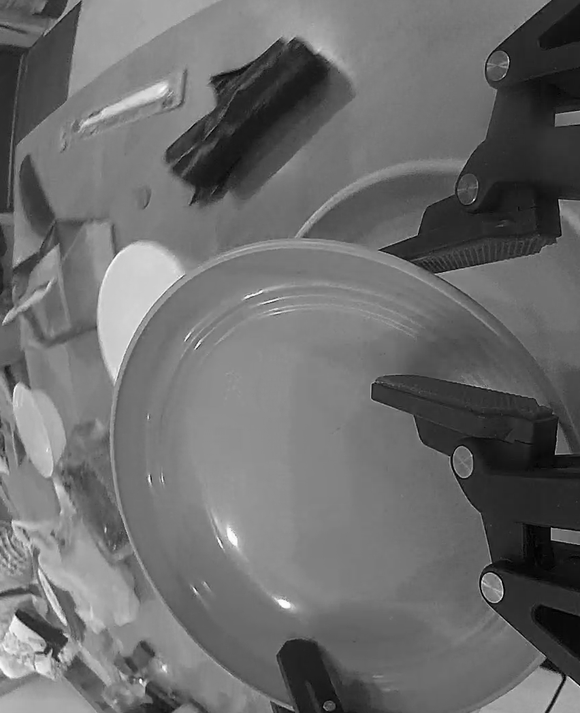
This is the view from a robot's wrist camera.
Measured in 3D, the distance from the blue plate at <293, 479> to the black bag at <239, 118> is 20.4 centimeters.
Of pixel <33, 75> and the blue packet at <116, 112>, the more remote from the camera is pixel <33, 75>.
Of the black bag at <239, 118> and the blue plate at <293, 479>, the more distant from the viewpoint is the black bag.
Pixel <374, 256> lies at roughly 10.9 centimeters from the camera.
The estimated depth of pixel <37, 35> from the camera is 128.7 centimeters.
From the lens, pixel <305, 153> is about 23.9 centimeters away.
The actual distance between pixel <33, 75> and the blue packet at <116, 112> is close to 182.2 centimeters.
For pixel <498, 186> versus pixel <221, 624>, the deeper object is pixel <221, 624>.
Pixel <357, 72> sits 20.5 centimeters from the camera.
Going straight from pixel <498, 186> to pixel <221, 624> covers 21.2 centimeters.
